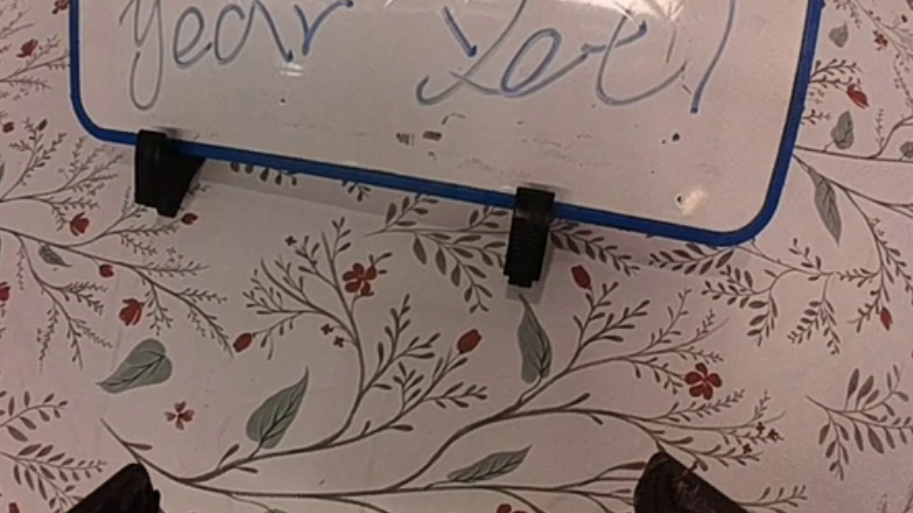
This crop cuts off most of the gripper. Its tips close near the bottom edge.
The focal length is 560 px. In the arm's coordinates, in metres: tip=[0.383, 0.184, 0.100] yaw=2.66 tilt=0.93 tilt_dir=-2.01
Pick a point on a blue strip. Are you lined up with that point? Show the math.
Blue strip: pixel (213, 152)
Going straight down, the gripper lands at: (415, 492)
Offset right in the picture ≈ -0.076 m
Offset up in the picture ≈ 0.127 m
Picture right, in the arm's axes = (cos(yaw), sin(yaw)) = (cos(2.66), sin(2.66)) = (-0.886, 0.463)
Picture up, in the arm's axes = (-sin(yaw), cos(yaw)) = (-0.463, -0.886)
Move = offset right × picture right + offset up × picture up = -0.076 × (-0.886, 0.463) + 0.127 × (-0.463, -0.886) = (0.009, -0.148) m
Goal = tip + move = (0.383, 0.184) + (0.009, -0.148) = (0.392, 0.036) m
Distance to move = √(0.009² + (-0.148)²) = 0.148 m
Lined up (within 0.02 m)? 0.148 ≥ 0.02, so no
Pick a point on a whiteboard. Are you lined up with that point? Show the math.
Whiteboard: pixel (476, 9)
Going straight down, the gripper lands at: (415, 492)
Offset right in the picture ≈ 0.029 m
Offset up in the picture ≈ 0.144 m
Picture right, in the arm's axes = (cos(yaw), sin(yaw)) = (cos(2.66), sin(2.66)) = (-0.886, 0.463)
Picture up, in the arm's axes = (-sin(yaw), cos(yaw)) = (-0.463, -0.886)
Move = offset right × picture right + offset up × picture up = 0.029 × (-0.886, 0.463) + 0.144 × (-0.463, -0.886) = (-0.092, -0.114) m
Goal = tip + move = (0.383, 0.184) + (-0.092, -0.114) = (0.291, 0.070) m
Distance to move = √((-0.092)² + (-0.114)²) = 0.146 m
Lined up (within 0.02 m)? 0.146 ≥ 0.02, so no
